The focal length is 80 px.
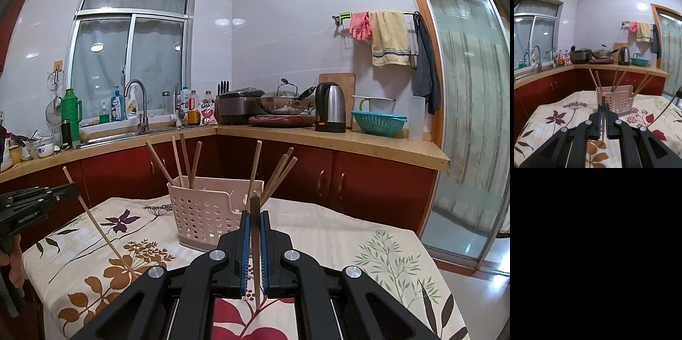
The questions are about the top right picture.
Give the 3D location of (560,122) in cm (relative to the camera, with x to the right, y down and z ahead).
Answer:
(-19.2, 18.9, 33.2)

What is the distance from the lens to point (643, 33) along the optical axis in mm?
864

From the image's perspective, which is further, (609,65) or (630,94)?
(609,65)

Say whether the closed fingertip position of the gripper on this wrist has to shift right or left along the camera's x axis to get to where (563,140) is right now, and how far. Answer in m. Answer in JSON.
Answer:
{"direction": "left", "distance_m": 0.038}

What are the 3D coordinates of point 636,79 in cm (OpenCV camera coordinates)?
(38.5, -5.0, 73.3)

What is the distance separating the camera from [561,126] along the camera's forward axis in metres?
0.310

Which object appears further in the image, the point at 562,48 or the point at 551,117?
the point at 562,48

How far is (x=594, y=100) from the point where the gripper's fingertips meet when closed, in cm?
43.8

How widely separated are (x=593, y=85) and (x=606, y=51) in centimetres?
48.2

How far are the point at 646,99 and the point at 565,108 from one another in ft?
1.873

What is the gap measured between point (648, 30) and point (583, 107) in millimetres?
1351

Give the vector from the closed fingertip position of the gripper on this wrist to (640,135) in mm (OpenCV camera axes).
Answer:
(30, 7, -76)

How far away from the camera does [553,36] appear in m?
1.241

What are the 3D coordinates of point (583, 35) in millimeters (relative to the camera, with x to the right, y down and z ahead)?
(-322, -1033, 1438)

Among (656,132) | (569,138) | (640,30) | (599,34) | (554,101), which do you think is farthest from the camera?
(599,34)

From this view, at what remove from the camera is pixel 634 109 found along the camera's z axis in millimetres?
415

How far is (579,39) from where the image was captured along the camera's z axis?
1.509 metres

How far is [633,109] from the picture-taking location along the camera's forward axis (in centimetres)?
42.3

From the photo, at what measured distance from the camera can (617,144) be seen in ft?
0.730

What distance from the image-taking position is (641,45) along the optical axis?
1038mm

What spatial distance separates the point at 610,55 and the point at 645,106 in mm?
851

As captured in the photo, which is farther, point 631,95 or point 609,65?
point 609,65

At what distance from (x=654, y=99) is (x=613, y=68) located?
1.671ft

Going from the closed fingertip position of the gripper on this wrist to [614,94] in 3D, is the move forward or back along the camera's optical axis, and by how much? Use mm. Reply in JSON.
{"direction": "forward", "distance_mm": 195}

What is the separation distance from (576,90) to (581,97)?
564 mm

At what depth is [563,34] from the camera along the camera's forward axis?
1.297 m

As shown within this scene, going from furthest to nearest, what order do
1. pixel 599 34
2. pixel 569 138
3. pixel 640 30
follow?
pixel 599 34 > pixel 640 30 > pixel 569 138
